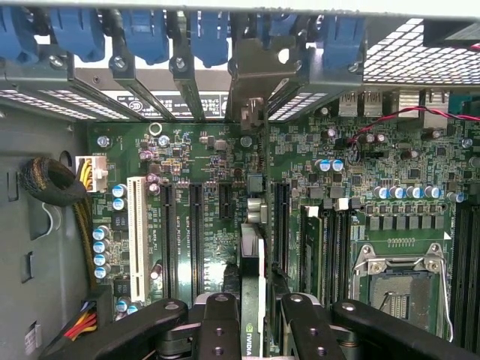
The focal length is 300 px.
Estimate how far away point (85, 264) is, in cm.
20.8
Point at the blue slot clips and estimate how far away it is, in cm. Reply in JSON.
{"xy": [142, 33], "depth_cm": 8.6}
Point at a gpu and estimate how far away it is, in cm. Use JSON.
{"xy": [252, 262], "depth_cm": 13.1}
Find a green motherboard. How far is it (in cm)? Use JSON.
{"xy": [210, 195], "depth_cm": 21.4}
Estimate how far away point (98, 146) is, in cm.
20.6
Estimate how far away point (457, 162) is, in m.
0.226
